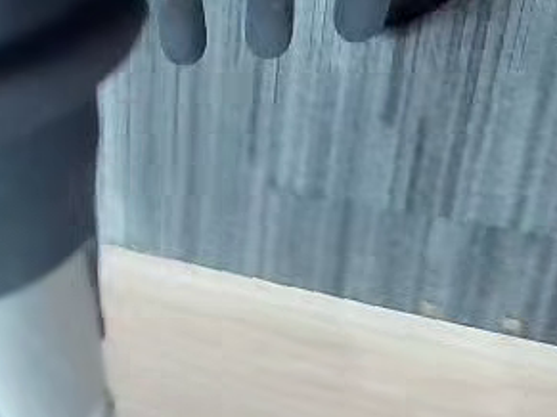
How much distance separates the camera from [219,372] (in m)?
0.670

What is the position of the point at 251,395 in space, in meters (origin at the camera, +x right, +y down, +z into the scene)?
(-0.032, 0.211, 0.667)

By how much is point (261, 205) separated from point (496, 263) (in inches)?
9.84

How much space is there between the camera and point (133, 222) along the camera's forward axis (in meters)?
0.716

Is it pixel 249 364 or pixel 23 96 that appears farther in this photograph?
pixel 249 364

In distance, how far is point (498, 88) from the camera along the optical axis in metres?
0.575

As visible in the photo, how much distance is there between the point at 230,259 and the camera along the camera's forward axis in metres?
0.699

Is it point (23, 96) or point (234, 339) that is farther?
point (234, 339)

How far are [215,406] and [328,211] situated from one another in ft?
0.865

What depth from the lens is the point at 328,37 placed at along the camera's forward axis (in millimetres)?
594

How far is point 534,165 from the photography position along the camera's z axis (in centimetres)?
58.9

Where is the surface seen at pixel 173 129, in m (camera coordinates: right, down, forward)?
(-0.123, -0.093, 0.665)

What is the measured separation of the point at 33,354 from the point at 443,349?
0.593 metres

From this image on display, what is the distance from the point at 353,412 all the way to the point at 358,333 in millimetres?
88

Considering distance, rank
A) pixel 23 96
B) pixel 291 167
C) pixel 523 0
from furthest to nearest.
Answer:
pixel 291 167 → pixel 523 0 → pixel 23 96

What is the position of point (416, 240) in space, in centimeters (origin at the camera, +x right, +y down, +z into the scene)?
(14.2, 3.3, 63.8)

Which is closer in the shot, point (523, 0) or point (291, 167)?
point (523, 0)

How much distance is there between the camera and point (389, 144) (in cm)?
61.3

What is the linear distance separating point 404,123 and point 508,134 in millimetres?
94

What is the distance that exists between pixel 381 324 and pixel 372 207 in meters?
0.124

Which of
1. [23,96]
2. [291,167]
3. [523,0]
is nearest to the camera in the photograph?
[23,96]

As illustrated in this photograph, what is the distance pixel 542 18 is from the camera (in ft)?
1.803

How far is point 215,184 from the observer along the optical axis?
0.673 meters
